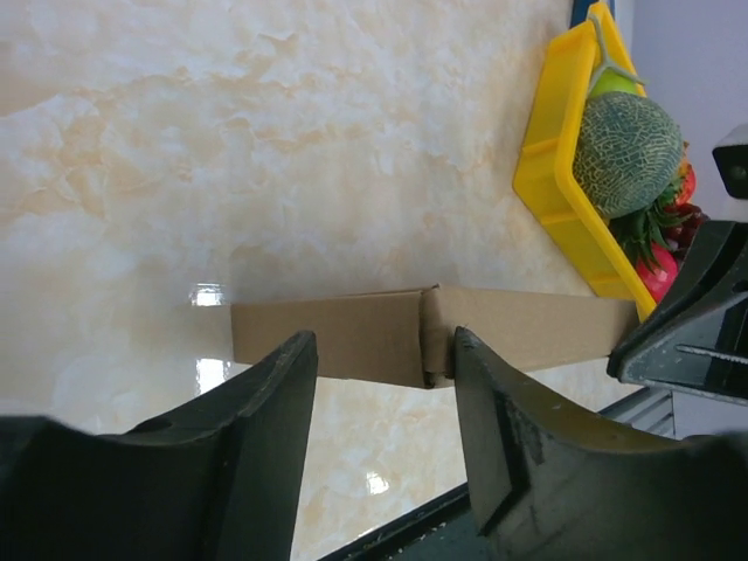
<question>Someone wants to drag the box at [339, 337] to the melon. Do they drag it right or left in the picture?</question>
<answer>Right</answer>
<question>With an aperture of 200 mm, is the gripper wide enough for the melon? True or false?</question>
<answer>True</answer>
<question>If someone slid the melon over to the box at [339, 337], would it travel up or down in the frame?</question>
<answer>Down</answer>
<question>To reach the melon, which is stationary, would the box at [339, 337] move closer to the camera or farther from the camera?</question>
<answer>Farther</answer>
